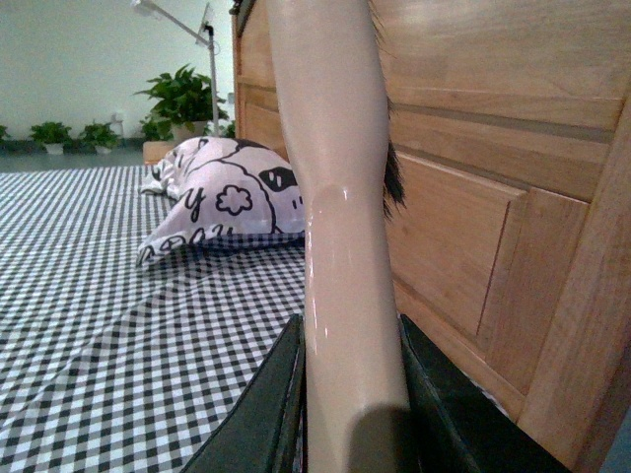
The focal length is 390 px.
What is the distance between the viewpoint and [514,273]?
17.30 inches

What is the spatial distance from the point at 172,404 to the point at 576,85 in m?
0.52

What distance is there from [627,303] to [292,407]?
0.36 m

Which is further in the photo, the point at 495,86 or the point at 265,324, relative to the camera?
the point at 265,324

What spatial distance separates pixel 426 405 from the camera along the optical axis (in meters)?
0.07

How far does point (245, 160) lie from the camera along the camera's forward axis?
80.7 centimetres

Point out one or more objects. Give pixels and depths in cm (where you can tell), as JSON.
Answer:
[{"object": "brush", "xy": [392, 179]}, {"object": "headboard", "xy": [493, 227], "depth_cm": 46.0}]

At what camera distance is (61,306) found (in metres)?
0.60

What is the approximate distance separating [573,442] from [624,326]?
0.457 feet

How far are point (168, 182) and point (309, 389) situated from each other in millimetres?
1051

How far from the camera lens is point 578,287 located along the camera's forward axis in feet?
1.18

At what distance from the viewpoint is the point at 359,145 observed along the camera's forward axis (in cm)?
10.9

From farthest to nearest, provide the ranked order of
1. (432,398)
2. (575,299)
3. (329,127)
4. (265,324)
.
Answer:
1. (265,324)
2. (575,299)
3. (329,127)
4. (432,398)

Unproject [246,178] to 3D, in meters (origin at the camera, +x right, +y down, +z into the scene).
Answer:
(-0.133, -0.122, 0.766)

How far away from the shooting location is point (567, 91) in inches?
14.37

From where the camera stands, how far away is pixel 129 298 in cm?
63.0

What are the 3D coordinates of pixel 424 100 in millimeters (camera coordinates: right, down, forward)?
(151, -196, 542)

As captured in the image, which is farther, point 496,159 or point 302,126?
point 496,159
